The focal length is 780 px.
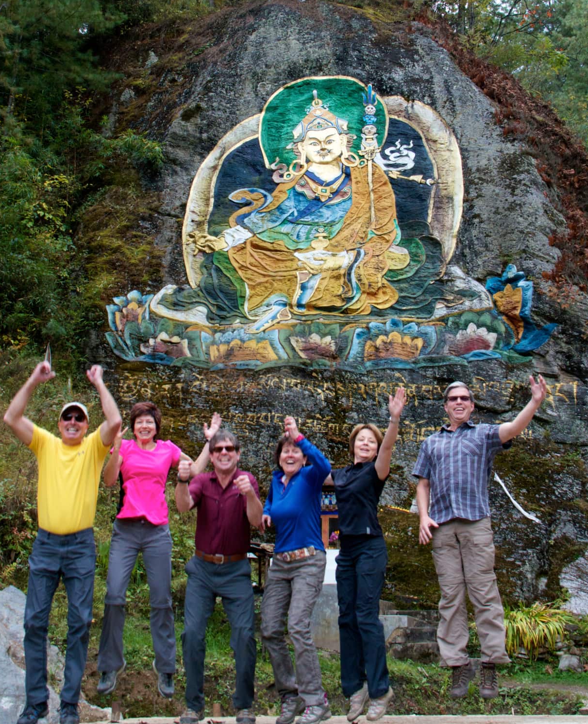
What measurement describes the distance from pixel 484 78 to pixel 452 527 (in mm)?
10466

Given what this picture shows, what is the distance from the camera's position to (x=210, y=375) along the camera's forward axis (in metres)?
10.9

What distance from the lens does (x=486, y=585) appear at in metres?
4.43

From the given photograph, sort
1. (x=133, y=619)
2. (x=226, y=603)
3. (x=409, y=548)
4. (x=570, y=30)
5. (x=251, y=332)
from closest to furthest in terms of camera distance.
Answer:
(x=226, y=603), (x=133, y=619), (x=409, y=548), (x=251, y=332), (x=570, y=30)

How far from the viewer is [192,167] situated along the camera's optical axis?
12.5 m

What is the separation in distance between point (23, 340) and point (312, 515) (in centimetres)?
798

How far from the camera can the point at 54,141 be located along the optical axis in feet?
44.8

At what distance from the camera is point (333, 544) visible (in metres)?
8.90

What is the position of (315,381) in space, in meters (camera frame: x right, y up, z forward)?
(0.29, -0.26, 10.71)

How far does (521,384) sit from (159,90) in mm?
8157

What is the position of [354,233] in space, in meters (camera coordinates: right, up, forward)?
(0.92, 1.93, 11.84)

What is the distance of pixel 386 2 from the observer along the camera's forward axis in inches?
612

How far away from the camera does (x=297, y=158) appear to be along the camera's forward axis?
1234 cm

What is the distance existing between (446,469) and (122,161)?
10.1 metres

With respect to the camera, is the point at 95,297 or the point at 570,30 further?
the point at 570,30

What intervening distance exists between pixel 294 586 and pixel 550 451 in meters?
6.54

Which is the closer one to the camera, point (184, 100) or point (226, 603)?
point (226, 603)

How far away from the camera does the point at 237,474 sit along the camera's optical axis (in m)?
4.48

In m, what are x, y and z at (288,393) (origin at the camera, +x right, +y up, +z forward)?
(-0.07, -0.42, 10.61)

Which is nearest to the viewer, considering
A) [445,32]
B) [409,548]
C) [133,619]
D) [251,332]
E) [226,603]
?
[226,603]

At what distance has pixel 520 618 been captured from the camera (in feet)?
26.0

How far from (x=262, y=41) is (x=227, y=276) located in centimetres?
451

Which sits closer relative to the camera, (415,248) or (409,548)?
(409,548)
